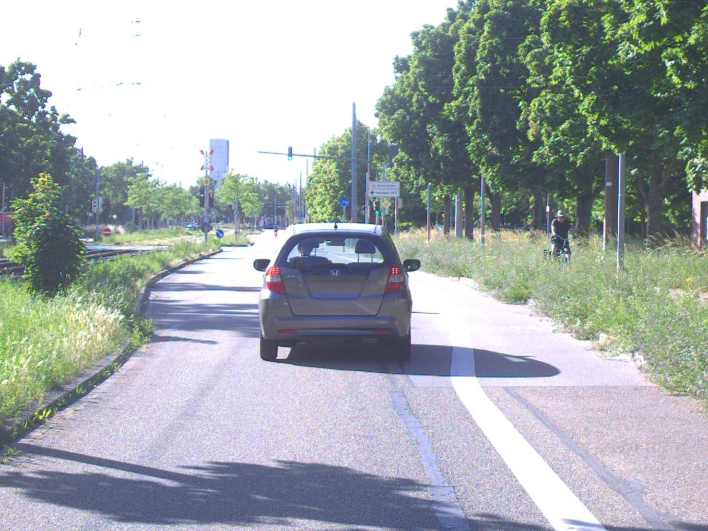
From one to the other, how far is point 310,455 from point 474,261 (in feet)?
115

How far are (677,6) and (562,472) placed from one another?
48.6ft

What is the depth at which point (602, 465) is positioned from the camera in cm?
1130

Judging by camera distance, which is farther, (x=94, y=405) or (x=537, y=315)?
(x=537, y=315)

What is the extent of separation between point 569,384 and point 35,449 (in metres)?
6.41

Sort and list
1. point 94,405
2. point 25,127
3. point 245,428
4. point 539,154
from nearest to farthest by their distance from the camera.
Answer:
point 245,428, point 94,405, point 539,154, point 25,127

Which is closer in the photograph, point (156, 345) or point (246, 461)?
point (246, 461)

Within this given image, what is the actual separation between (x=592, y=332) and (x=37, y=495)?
47.1 ft

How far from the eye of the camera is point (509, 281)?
37334 mm

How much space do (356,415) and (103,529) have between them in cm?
530

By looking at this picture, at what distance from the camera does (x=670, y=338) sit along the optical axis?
18384 millimetres

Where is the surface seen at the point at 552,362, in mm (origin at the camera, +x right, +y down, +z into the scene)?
(2147, 1037, 19329)

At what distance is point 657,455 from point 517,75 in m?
48.7

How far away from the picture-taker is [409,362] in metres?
19.3

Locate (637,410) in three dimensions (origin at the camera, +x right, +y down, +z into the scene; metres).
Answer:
(2.30, 1.16, 14.50)

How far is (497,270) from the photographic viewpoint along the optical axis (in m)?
40.5

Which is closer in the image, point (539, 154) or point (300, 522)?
point (300, 522)

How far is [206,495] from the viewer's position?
976 centimetres

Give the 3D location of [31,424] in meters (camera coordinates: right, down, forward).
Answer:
(-2.26, 1.11, 12.57)

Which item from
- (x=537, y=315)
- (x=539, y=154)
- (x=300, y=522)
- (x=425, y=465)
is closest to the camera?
(x=300, y=522)

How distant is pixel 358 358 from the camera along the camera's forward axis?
19.7m

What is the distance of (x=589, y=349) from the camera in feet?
69.4

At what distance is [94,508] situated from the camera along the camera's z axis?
9.30 m
